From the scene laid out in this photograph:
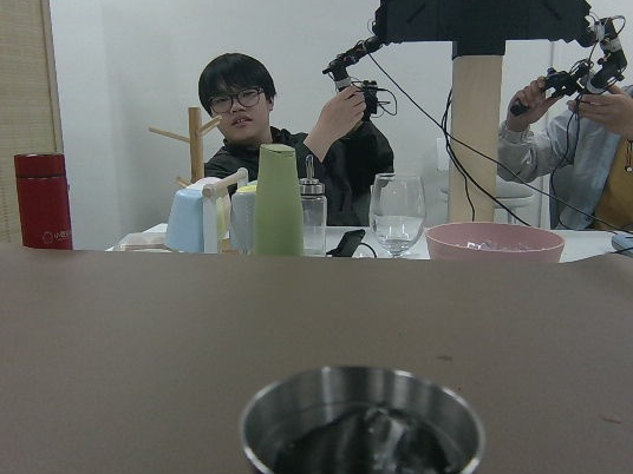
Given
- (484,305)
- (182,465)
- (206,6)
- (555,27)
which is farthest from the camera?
(206,6)

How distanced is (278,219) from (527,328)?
1.195ft

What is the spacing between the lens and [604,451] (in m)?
0.293

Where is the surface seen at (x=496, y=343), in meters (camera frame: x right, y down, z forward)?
(0.139, 0.082, 0.425)

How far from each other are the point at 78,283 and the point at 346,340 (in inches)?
12.25

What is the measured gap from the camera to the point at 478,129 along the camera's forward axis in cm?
119.2

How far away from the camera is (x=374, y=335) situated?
44.1 cm

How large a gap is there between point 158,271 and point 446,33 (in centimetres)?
85.0

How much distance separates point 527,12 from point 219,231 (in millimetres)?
803

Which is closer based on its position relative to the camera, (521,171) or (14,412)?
(14,412)

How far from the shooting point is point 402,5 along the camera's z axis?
45.60 inches

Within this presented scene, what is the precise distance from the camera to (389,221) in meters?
0.723

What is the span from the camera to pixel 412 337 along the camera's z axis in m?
0.438

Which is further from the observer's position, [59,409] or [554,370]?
[554,370]

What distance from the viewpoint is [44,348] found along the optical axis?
0.420 m

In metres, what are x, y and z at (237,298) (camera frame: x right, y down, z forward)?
(-0.075, 0.059, 0.528)

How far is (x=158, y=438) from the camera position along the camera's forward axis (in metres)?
0.306

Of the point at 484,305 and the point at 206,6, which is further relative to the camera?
the point at 206,6

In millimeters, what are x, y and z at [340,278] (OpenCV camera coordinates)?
(26, 45, 589)

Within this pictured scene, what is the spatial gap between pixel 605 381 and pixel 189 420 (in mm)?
270

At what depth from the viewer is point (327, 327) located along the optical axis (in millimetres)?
461

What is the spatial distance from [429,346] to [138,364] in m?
0.216

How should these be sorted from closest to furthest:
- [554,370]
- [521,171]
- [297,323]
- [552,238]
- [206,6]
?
[554,370]
[297,323]
[552,238]
[521,171]
[206,6]
